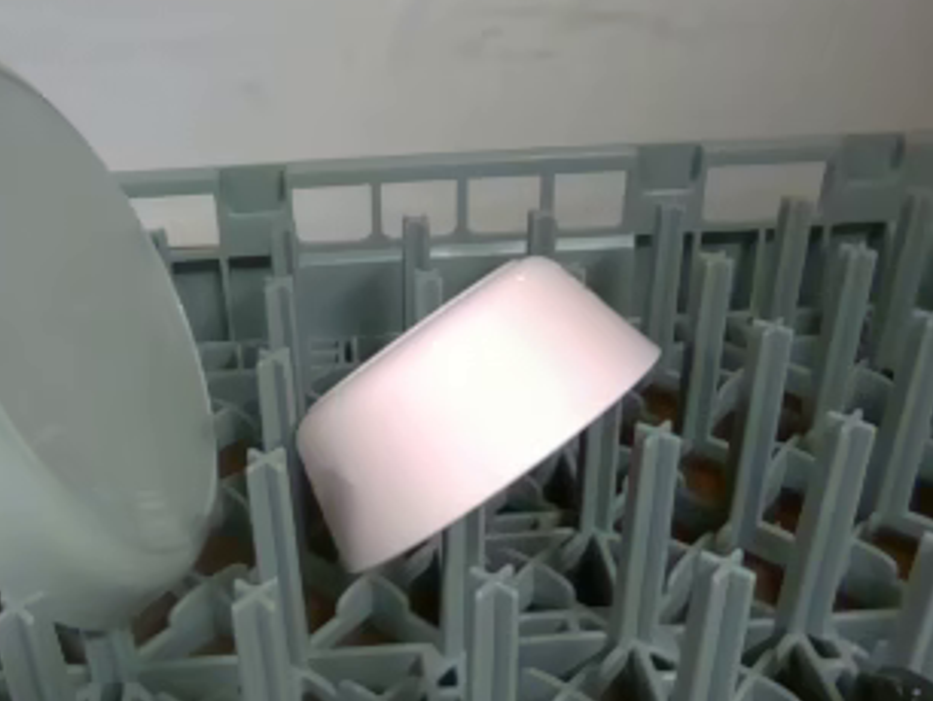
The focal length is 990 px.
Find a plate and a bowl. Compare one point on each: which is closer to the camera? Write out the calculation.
Plate: pixel (4, 355), depth ≈ 24.1 cm
Bowl: pixel (458, 400), depth ≈ 26.7 cm
Depths: 24.1 < 26.7
Answer: plate
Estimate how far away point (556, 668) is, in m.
0.307
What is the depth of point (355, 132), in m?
0.597
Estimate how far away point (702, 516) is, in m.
0.362
